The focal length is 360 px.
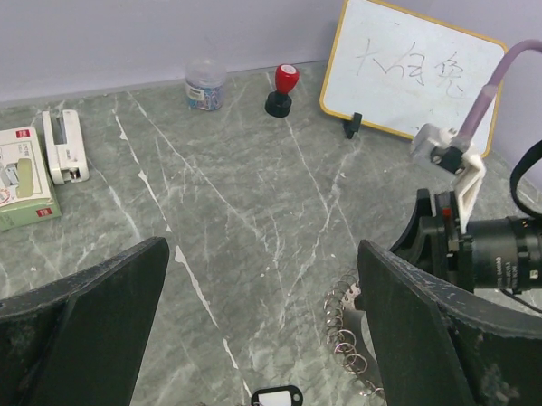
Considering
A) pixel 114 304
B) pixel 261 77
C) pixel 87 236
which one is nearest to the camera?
pixel 114 304

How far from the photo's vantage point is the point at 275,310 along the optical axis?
0.369 metres

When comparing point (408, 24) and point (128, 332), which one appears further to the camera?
point (408, 24)

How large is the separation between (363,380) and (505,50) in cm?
59.4

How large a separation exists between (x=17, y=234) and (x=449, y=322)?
41.0 cm

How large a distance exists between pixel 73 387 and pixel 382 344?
9.0 cm

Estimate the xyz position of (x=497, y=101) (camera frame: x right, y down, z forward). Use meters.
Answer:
(0.385, -0.172, 0.592)

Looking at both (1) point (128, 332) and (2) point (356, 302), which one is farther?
(2) point (356, 302)

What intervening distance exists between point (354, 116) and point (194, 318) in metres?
0.382

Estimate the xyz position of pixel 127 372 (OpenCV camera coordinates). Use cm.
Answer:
(-4.6, 5.4, 11.3)

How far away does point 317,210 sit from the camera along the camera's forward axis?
1.526 ft

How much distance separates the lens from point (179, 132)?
496 millimetres

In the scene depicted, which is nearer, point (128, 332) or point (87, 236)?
point (128, 332)

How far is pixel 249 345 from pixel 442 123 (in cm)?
47.0

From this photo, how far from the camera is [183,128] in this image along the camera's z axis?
501mm

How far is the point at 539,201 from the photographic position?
0.589 metres

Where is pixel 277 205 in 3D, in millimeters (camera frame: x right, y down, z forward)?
(8, 3, 456)

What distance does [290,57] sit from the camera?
68.3 centimetres

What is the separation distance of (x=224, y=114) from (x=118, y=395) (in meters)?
0.475

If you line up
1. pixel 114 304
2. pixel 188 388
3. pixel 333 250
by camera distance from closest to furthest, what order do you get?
1. pixel 114 304
2. pixel 188 388
3. pixel 333 250

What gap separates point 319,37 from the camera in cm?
68.4

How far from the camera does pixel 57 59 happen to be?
1.545ft

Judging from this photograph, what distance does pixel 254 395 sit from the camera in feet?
1.031
